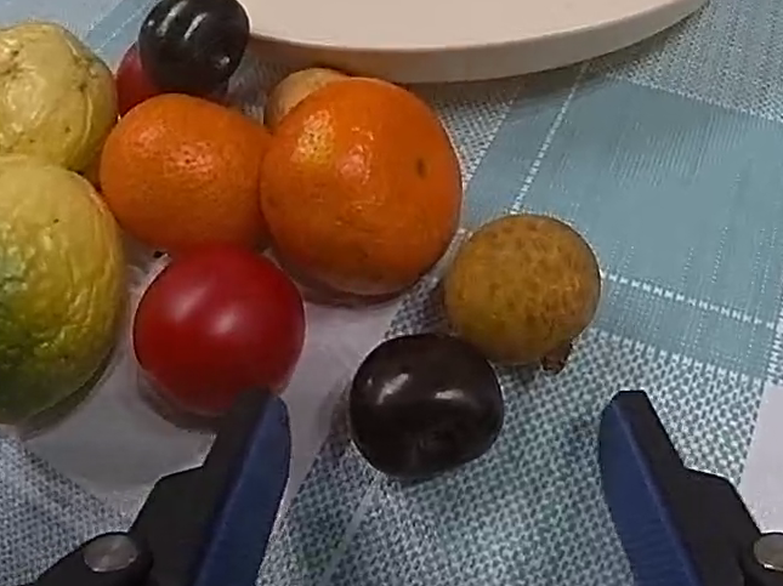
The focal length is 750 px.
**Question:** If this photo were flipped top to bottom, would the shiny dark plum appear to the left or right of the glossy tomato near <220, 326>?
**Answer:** right

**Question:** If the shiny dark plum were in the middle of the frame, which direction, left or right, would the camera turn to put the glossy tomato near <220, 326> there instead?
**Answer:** left

